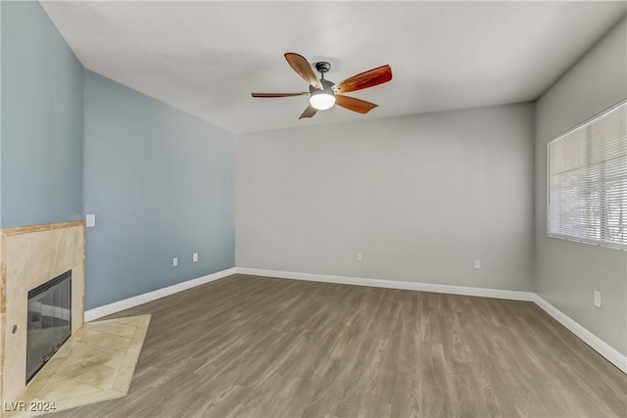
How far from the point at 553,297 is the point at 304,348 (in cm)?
293

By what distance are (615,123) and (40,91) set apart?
14.8 feet

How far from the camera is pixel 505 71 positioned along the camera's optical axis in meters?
2.98

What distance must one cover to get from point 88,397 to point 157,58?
282 cm

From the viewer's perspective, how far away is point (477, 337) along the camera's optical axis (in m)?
2.69

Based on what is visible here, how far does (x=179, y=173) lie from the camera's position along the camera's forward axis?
4246mm

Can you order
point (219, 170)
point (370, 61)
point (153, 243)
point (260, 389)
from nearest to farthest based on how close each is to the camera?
point (260, 389) → point (370, 61) → point (153, 243) → point (219, 170)

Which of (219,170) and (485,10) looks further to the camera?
(219,170)

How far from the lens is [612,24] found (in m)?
2.21

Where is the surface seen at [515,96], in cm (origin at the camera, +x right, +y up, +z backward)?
(256, 142, -362)

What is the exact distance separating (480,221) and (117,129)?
4.84 metres

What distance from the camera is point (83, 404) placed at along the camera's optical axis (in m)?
1.73

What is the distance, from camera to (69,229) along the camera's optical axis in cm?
258

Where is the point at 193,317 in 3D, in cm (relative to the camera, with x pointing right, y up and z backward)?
(-132, -119, -314)

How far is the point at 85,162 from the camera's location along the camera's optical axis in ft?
10.1

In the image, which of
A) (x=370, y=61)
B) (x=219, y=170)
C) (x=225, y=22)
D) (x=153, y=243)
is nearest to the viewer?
(x=225, y=22)

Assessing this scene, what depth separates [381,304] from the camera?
3.62 metres

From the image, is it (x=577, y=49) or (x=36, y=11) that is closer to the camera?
(x=36, y=11)

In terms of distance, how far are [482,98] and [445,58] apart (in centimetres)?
134

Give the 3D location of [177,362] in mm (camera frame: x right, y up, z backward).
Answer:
(-1045, -1184, -2203)

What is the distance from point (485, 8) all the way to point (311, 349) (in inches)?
116

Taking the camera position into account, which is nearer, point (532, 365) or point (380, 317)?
point (532, 365)

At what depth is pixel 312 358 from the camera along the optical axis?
2.28 metres
